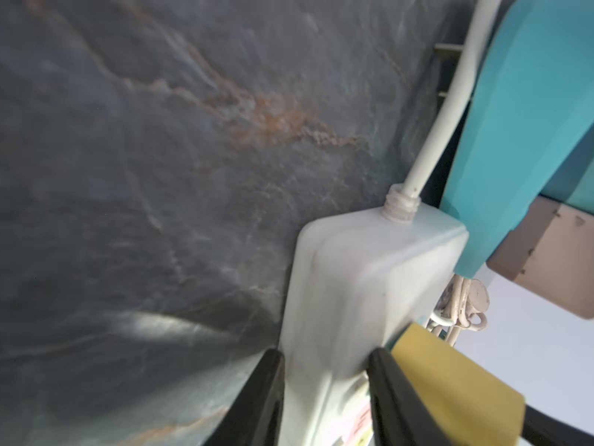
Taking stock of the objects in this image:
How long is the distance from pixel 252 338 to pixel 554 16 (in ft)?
0.41

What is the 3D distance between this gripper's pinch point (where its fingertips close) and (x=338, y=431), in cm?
3.7

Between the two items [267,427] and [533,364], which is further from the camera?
[533,364]

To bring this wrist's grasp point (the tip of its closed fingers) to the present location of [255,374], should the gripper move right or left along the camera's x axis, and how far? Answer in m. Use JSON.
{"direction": "left", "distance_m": 0.023}

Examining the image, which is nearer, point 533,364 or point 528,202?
point 528,202

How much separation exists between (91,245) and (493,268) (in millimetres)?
159

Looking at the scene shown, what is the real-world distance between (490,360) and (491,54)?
2.292ft

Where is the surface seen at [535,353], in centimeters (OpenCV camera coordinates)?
(52.5, 26.9, 50.2)

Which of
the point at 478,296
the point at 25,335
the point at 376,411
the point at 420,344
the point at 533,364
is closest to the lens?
the point at 25,335

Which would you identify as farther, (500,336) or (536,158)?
(500,336)

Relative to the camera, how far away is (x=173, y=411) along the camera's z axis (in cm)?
8.5

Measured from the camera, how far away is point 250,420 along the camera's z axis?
2.62 inches

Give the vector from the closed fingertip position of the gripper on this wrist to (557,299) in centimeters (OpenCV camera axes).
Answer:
(11.0, -1.6, 0.9)

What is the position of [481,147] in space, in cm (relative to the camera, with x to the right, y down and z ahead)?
(6.7, -2.6, 8.4)

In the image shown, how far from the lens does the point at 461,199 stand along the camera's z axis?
4.04 inches

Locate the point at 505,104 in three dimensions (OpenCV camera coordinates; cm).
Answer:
(6.5, -3.4, 7.1)

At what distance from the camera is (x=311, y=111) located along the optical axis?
0.07m

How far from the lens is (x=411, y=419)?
0.06 m

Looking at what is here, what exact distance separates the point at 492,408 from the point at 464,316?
0.768ft

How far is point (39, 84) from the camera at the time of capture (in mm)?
39

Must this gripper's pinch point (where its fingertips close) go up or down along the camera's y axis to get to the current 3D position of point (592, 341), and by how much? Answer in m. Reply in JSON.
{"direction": "down", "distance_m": 0.183}

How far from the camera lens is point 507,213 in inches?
3.80

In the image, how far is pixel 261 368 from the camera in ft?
0.28

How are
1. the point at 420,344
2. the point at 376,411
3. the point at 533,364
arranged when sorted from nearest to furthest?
the point at 376,411
the point at 420,344
the point at 533,364

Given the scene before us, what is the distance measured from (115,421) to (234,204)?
0.06 m

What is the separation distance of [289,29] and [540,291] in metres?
0.15

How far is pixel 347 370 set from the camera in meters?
0.08
